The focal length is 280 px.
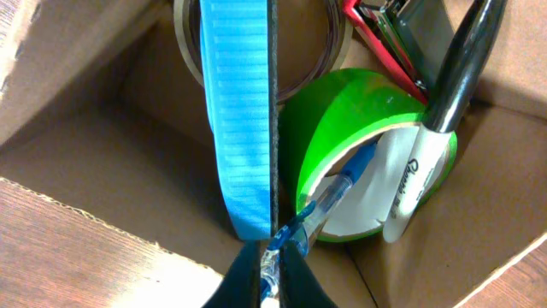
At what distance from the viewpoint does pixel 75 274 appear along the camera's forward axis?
22.6cm

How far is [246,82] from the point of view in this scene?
9.6cm

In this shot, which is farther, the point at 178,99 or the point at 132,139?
the point at 178,99

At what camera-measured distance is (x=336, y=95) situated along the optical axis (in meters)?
0.133

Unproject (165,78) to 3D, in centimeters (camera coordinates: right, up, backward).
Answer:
(-6.5, 4.6, -16.6)

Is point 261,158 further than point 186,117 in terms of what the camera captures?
No

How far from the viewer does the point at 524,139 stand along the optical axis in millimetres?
135

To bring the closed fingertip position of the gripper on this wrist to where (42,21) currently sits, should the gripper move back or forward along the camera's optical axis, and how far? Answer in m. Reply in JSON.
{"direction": "back", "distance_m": 0.028}

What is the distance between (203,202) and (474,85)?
0.401 feet

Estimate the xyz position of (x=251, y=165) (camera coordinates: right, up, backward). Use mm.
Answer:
(-9, -4, -109)

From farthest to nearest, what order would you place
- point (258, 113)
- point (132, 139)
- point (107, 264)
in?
point (107, 264) > point (132, 139) > point (258, 113)

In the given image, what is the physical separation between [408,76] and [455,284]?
0.345 ft

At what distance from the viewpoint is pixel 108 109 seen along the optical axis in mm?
147

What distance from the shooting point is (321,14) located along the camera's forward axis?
16.0cm

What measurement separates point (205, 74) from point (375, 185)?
0.443 feet

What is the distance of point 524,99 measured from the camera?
131 mm

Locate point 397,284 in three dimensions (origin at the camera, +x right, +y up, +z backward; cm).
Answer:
(6.8, -7.2, -15.3)

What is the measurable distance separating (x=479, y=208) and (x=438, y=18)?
0.303 ft

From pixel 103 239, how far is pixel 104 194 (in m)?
0.146

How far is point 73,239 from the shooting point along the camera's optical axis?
0.211m

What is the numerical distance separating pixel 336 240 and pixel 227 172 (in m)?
0.087

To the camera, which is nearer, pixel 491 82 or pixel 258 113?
pixel 258 113

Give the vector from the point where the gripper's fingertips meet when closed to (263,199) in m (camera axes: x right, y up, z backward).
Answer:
(-0.003, 0.015, -0.022)

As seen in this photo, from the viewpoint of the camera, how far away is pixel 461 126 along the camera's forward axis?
0.168m

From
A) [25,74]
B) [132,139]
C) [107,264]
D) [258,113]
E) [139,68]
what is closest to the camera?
[25,74]

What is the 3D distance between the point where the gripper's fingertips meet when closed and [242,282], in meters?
0.032

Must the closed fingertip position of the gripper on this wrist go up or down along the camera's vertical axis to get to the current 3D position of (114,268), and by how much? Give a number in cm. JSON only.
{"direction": "down", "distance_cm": 6.0}
